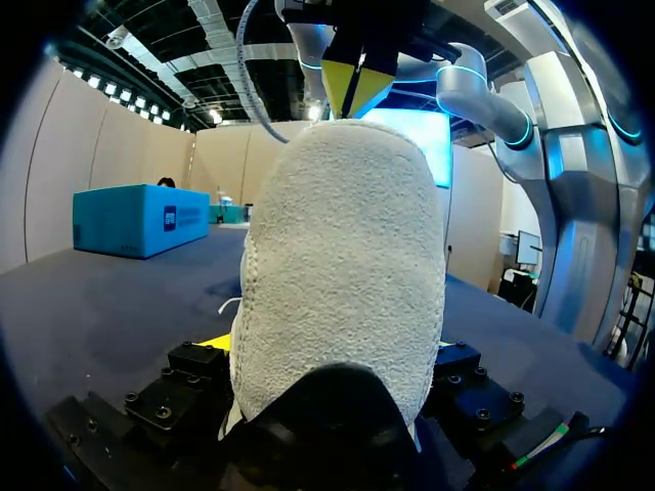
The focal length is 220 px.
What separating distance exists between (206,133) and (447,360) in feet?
9.966

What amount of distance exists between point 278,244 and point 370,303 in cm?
2.5

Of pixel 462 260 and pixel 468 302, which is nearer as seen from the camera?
pixel 468 302

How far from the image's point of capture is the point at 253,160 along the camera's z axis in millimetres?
2193

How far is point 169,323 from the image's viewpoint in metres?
0.148

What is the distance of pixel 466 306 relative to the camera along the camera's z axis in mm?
257

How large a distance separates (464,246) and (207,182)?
3.165 metres

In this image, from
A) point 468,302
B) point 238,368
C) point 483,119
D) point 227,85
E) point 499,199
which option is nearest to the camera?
point 238,368

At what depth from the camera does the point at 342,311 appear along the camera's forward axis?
4.7 centimetres

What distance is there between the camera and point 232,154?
2.197 meters

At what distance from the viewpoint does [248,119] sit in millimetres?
4544

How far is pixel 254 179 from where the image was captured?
7.317 ft

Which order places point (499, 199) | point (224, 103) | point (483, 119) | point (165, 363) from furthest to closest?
point (224, 103) > point (499, 199) > point (483, 119) > point (165, 363)

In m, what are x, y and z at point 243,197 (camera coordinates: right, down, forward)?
(-0.930, -0.595, 2.273)

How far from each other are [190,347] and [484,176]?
2928mm

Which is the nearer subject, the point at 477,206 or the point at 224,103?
the point at 477,206

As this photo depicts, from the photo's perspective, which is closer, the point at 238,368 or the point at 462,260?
the point at 238,368

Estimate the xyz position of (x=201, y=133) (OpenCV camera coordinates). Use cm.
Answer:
(-161.0, -151.8, 216.5)

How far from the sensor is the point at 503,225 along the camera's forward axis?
6.835 ft

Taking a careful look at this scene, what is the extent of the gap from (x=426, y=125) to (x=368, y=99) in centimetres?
177.2

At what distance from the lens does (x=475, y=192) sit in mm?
2053

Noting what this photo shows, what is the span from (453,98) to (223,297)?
533 mm

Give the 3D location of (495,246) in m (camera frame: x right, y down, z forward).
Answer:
(2.172, -0.059, 2.136)
